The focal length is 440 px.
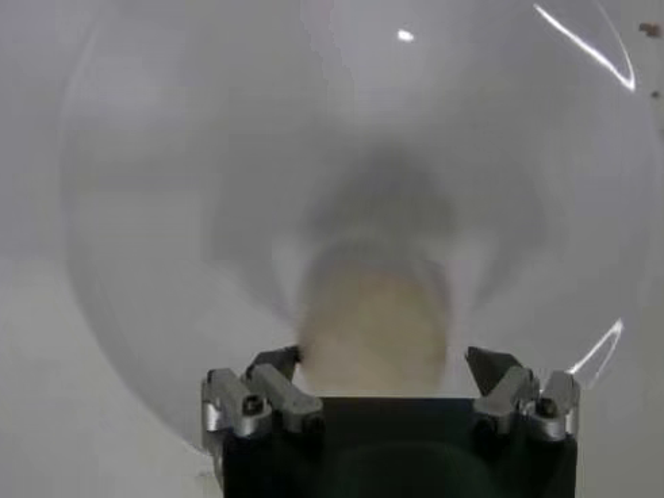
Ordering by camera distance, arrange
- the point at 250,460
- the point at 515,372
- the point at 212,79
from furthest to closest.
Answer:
1. the point at 212,79
2. the point at 515,372
3. the point at 250,460

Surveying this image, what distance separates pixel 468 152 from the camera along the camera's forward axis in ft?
0.815

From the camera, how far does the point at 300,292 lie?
0.249 m

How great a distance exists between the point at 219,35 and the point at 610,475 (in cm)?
33.9

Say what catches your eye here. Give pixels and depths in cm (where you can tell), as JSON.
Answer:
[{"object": "baozi", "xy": [372, 318]}, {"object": "plate", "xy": [171, 203], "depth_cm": 24.1}]

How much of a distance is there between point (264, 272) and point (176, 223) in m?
0.053

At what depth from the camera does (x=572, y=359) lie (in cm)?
25.6

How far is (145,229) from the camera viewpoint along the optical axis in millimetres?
241

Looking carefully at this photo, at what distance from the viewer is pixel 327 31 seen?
23.8cm

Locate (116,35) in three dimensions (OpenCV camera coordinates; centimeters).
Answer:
(-10.4, -10.4, 22.2)

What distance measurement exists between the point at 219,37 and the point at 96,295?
0.149 meters

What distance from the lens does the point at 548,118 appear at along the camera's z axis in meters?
0.247

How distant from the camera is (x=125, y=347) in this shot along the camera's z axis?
0.245 metres

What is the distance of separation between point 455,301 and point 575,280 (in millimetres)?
74

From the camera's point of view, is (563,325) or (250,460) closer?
(250,460)

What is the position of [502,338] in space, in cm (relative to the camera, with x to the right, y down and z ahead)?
(10.1, 5.3, 25.4)

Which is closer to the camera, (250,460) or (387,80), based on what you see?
(250,460)

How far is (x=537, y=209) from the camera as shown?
0.251m
